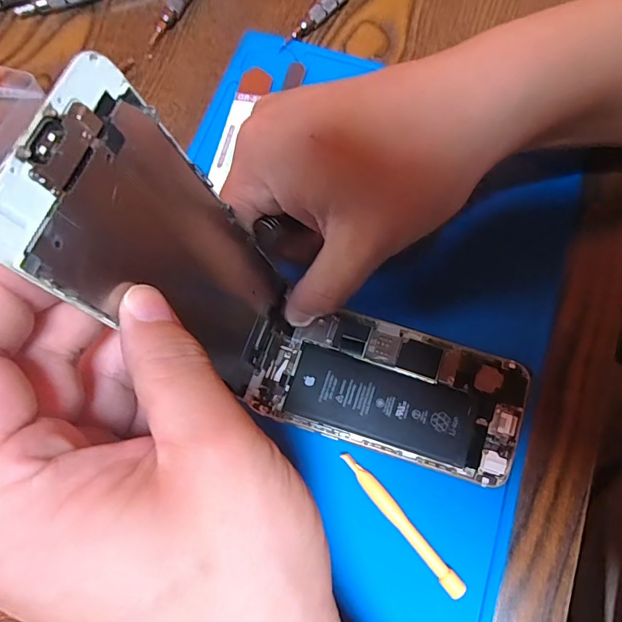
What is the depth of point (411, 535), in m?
0.209
